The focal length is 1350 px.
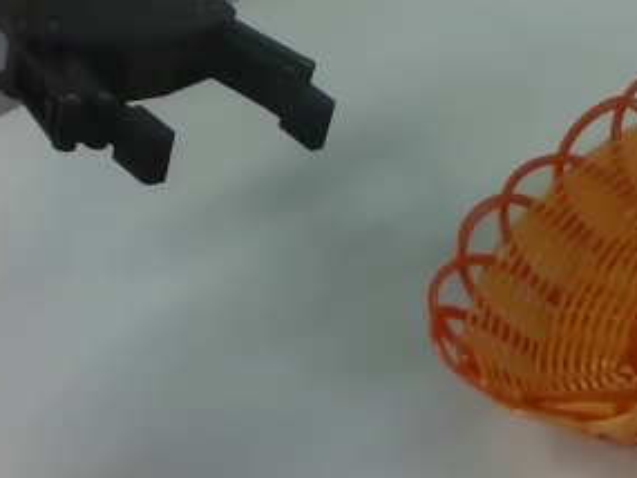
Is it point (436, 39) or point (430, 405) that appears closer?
point (430, 405)

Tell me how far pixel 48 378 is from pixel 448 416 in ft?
0.722

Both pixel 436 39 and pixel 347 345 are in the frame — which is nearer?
pixel 347 345

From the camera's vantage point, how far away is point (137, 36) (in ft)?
1.550

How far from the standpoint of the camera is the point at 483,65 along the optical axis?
0.709m

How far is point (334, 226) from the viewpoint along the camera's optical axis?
0.635m

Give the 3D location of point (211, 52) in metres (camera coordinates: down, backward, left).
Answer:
(-0.067, -0.493, 0.039)

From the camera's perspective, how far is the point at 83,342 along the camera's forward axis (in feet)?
2.109

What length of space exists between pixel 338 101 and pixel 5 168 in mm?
237

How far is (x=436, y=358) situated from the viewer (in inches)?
20.34

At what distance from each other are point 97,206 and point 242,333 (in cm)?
20.2

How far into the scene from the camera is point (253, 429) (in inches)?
20.89

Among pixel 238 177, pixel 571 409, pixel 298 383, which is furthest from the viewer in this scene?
pixel 238 177

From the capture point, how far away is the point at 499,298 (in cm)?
50.2

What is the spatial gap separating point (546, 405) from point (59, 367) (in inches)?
11.23

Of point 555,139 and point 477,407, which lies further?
point 555,139

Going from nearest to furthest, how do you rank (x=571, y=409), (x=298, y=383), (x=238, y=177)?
1. (x=571, y=409)
2. (x=298, y=383)
3. (x=238, y=177)

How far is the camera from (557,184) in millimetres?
534

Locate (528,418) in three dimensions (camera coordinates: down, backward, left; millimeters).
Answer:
(63, -467, -73)

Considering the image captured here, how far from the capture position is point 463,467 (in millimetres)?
461

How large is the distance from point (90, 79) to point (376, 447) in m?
0.164

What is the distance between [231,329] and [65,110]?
0.565ft

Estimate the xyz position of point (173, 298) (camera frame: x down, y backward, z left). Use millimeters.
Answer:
(27, -642, 67)
